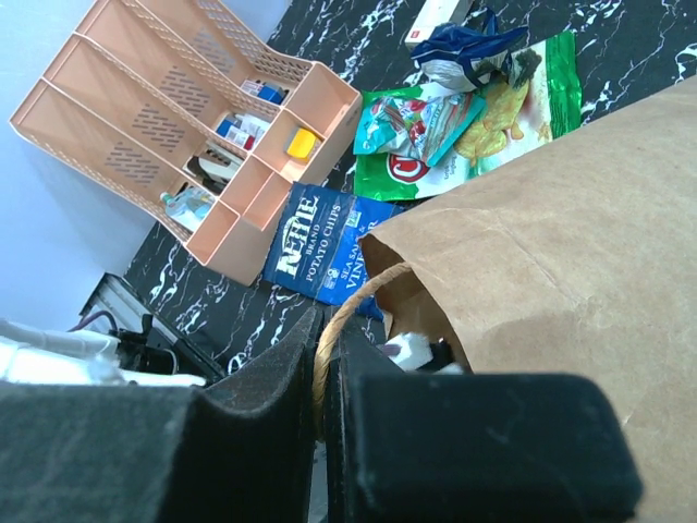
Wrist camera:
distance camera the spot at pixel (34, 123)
61.8 cm

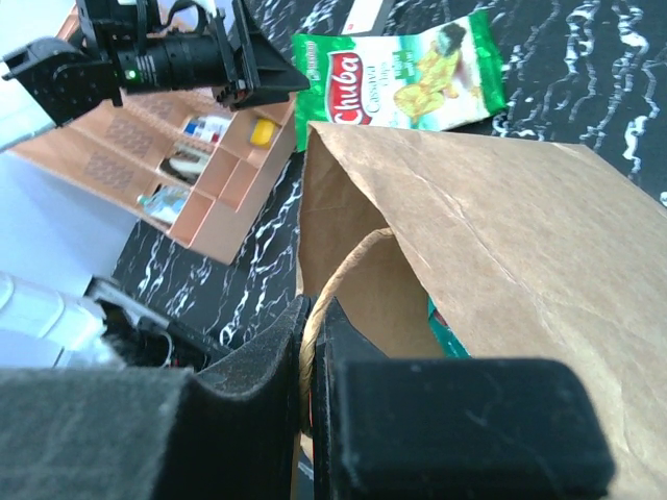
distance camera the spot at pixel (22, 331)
48.4 cm

